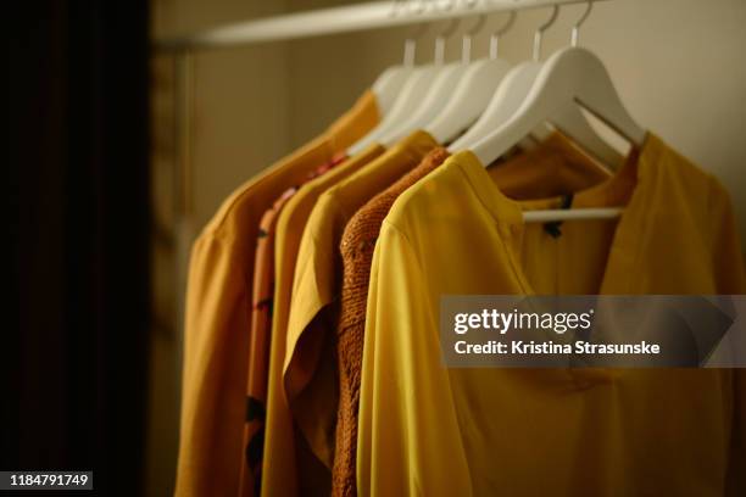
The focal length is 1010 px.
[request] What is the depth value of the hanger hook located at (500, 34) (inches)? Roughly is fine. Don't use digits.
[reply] forty-five inches
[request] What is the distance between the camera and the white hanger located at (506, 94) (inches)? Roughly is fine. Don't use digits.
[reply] forty-two inches
